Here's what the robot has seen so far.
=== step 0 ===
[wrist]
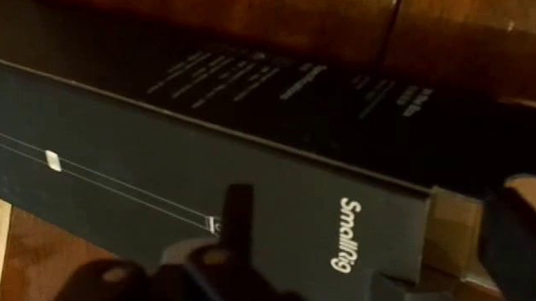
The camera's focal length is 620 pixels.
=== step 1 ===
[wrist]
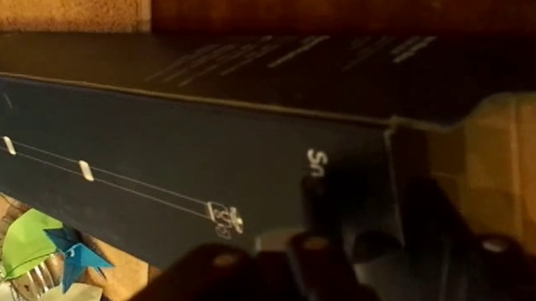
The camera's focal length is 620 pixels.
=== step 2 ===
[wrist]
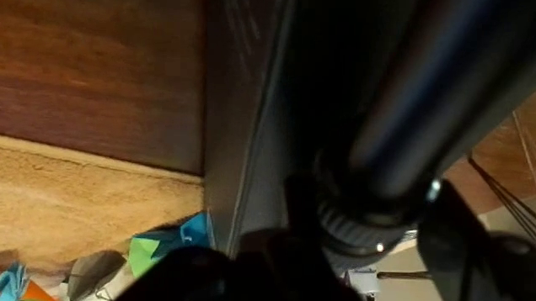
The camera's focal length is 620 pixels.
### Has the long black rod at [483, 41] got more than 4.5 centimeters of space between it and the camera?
yes

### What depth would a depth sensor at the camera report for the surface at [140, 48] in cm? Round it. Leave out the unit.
25

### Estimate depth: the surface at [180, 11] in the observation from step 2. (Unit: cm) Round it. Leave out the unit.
23

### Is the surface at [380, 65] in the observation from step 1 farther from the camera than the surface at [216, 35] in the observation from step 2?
no

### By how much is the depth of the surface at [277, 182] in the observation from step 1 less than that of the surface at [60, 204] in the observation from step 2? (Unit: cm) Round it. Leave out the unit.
22

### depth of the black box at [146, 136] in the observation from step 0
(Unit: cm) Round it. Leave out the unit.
23

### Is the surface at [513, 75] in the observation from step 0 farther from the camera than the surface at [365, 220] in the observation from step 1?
yes

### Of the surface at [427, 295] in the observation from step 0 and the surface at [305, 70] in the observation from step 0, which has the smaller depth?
surface at [427, 295] in the observation from step 0

